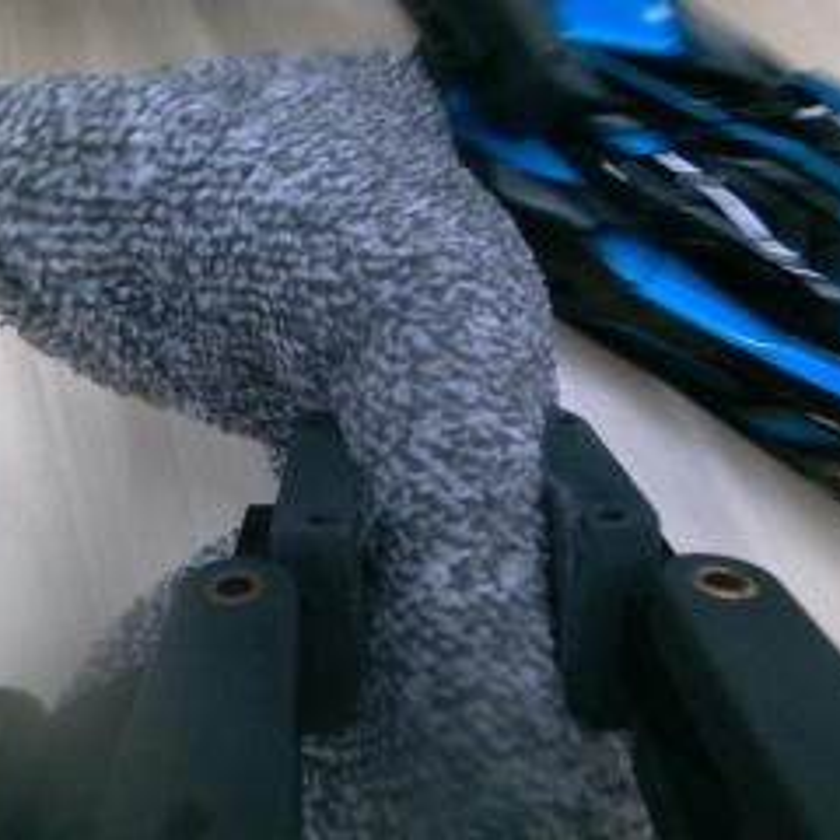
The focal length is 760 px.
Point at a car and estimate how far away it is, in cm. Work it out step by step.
Position in the image: (831, 267)
Edge pixels: (693, 396), (836, 80)
Span in pixels = √((836 − 693)² + (396 − 80)²) = 347 px
Real span ≈ 6.8 cm
Depth = focal length × real span ÷ span in pixels = 760 × 6.8 ÷ 347 = 14.9 cm
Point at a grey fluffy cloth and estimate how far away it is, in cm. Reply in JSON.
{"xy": [225, 225], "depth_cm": 9.0}
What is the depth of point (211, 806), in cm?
4.7
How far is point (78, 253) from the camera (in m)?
0.092
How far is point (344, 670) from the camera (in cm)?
7.4
